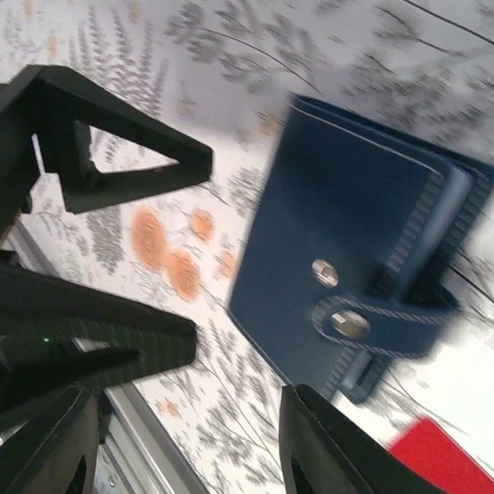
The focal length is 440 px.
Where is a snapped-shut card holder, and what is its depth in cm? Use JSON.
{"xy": [342, 306], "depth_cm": 13.8}
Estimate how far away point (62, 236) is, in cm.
40.7
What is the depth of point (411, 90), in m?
0.149
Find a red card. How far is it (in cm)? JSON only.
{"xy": [424, 448], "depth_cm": 16.5}
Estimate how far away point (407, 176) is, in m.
0.133
